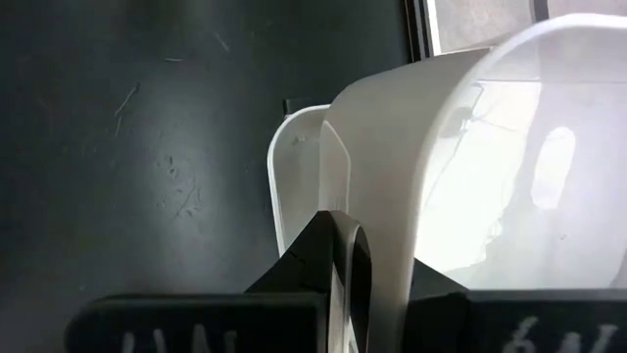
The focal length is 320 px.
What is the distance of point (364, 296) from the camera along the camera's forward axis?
7.1cm

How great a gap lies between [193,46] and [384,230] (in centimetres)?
39.0

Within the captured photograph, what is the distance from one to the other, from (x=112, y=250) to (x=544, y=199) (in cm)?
41.0

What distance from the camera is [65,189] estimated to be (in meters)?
0.36

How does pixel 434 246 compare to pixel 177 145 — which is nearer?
pixel 434 246

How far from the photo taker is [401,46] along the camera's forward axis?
1.430 feet

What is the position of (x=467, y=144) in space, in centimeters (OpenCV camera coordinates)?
(7.1, -1.4, 14.4)

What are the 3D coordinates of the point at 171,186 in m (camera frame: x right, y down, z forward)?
(-0.166, 0.013, 0.379)

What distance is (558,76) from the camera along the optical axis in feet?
0.44

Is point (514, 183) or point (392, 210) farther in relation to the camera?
point (514, 183)

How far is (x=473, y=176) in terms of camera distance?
15.0 cm

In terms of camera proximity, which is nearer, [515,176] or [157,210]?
[515,176]

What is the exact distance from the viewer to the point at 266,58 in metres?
0.40

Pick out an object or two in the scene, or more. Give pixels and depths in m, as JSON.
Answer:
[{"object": "top white basket", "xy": [385, 200], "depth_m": 0.078}]

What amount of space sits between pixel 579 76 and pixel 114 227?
425mm

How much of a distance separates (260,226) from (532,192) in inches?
11.80

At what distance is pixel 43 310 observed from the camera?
0.35 m

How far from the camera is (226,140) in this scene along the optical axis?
392 mm
